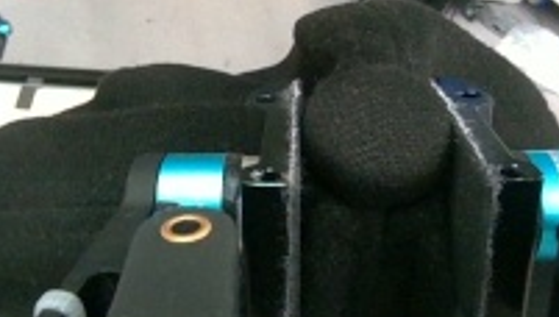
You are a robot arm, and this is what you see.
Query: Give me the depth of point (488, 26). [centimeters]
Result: 255.4cm.
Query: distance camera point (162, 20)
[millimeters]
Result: 1980mm.
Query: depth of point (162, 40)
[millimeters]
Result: 1921mm.
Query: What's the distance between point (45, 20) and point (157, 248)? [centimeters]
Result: 194.0cm.
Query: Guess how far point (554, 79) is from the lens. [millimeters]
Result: 2433mm.
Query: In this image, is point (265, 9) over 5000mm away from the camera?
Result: No.
